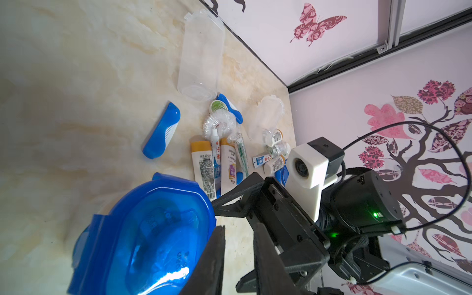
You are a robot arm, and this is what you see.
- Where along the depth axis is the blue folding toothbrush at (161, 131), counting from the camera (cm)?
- approx. 26cm
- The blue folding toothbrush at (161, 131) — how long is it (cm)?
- approx. 10cm
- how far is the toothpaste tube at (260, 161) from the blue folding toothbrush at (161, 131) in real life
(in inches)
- approx. 12in
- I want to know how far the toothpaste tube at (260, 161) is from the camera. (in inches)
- approx. 19in
